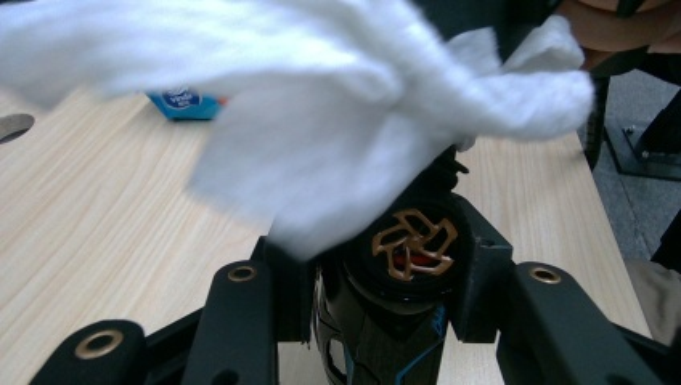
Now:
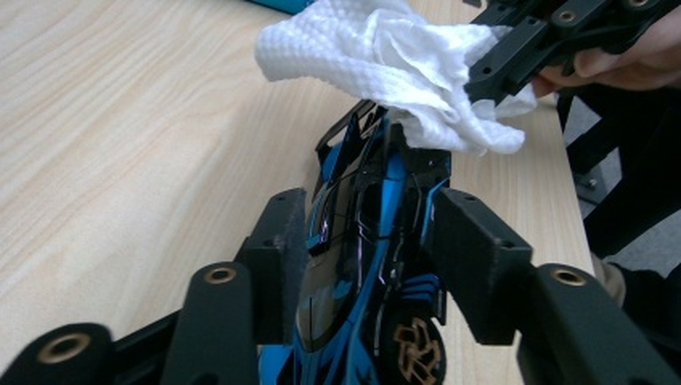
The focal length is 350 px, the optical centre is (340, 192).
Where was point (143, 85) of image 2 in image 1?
[188, 228]
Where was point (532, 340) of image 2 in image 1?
on the gripper
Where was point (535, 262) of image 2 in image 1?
hidden
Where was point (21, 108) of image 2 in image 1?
[106, 272]
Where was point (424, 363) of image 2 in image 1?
on the gripper
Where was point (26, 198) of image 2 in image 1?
hidden
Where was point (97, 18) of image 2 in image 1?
[150, 176]
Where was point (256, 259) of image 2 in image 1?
on the gripper
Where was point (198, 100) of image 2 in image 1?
[231, 229]
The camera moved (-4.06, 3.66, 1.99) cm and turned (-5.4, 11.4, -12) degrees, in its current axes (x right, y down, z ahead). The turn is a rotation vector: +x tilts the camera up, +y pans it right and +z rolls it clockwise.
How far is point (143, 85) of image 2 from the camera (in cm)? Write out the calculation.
In image 1: (188, 228)
Lens distortion: small
Without the rotation = (188, 228) rotated by (5.4, -11.4, 12) degrees = (95, 153)
Disparity in y = 153 - 85 = 68 px
Pixels from centre = 153 - 192 = -39 px
Depth = (focal length * move down - pixels from centre * move ahead) / disparity = (350 * 3.66 - (-39) * 1.99) / 68 = (1281 - (-77.61)) / 68 = 1358.61 / 68 = 20.0 cm
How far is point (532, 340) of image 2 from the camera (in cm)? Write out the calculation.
In image 1: it moves with the camera, so can't triangulate
Estimated depth: about 6.5 cm
